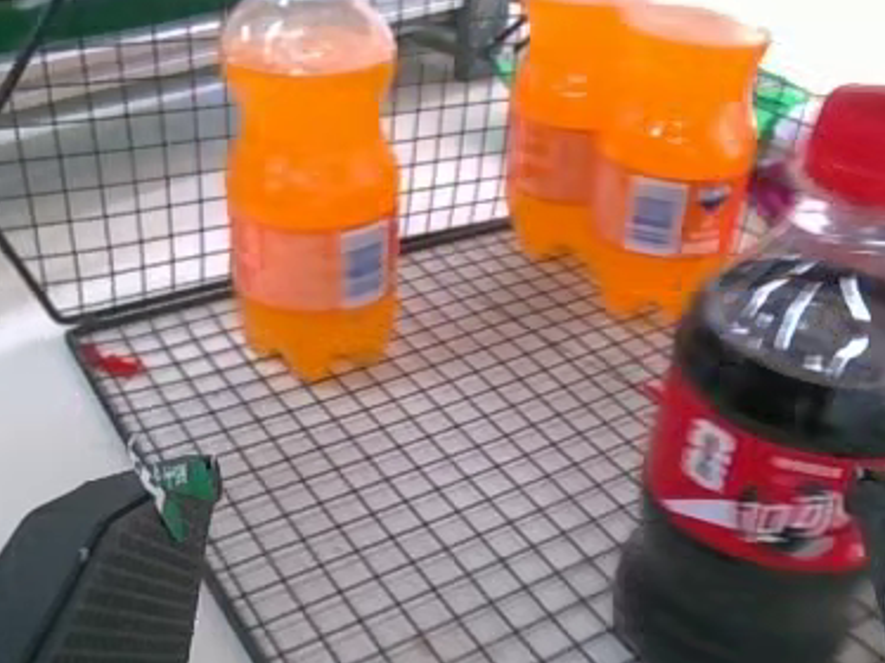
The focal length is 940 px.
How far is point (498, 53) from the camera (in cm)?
64.0
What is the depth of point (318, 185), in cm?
31.0
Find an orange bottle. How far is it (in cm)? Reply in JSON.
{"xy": [561, 88], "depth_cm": 39.3}
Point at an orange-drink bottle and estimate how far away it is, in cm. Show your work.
Position in the image: (308, 53)
Endpoints: (237, 138), (383, 135)
Apparent size = √((383 − 237)² + (138 − 135)²) = 146 px
Actual size ≈ 4.9 cm
Distance from the camera = focal length × actual size / apparent size = 940 × 4.9 / 146 = 31.5 cm
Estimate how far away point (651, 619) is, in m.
0.241
